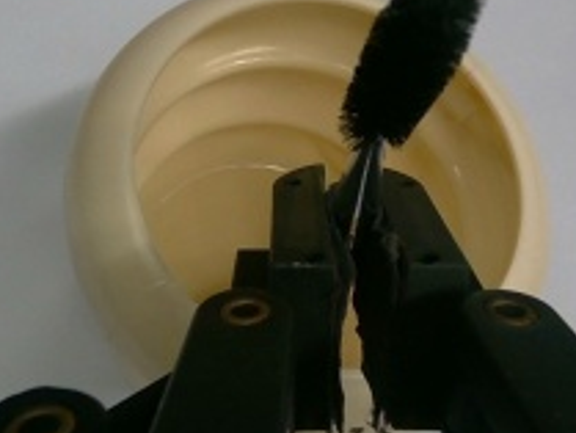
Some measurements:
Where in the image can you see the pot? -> [117, 144]
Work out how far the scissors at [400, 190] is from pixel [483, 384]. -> Not in view
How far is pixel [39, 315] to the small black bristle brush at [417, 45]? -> 0.153 m
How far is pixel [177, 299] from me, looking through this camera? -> 0.103 m
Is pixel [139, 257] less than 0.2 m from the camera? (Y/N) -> Y
